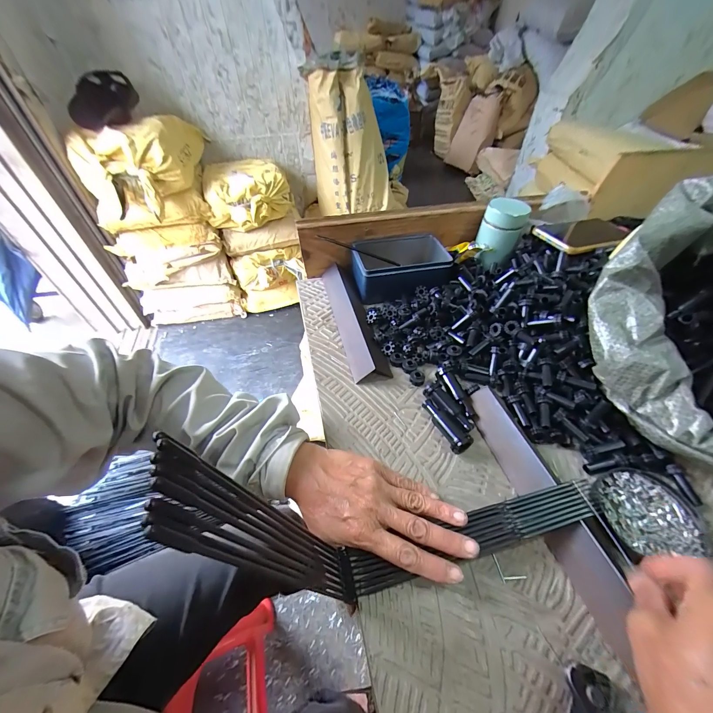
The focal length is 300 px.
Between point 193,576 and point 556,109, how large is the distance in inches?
116.79

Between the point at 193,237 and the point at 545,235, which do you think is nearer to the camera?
the point at 545,235

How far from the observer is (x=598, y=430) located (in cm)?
32.2

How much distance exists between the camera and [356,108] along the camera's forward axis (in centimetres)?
134.6

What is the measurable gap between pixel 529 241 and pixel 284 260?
1.372 m

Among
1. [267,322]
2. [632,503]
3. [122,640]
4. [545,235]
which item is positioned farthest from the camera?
[267,322]

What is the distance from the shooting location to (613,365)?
1.008ft

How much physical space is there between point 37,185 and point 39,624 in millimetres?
1652

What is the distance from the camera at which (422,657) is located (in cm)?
21.8

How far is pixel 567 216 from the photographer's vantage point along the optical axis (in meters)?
0.545

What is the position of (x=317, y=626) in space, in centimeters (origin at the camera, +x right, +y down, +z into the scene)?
(-10.6, 73.6, 82.5)

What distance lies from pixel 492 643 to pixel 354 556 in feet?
0.378

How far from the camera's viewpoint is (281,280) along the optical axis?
1.706 m

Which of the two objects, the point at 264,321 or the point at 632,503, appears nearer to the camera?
the point at 632,503

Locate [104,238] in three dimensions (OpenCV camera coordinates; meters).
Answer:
(-1.163, -0.544, 1.395)

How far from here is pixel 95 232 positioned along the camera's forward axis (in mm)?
1369

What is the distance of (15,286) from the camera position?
1.513m

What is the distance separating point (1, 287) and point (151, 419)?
2.035 meters

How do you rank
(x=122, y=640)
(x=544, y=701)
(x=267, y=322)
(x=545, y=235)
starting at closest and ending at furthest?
(x=544, y=701) < (x=122, y=640) < (x=545, y=235) < (x=267, y=322)

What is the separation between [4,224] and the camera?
1.282m

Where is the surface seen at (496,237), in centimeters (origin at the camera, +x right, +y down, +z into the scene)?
(22.9, -19.5, 49.6)

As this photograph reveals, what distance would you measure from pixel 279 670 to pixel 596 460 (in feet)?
3.081

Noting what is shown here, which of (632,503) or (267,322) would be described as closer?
(632,503)
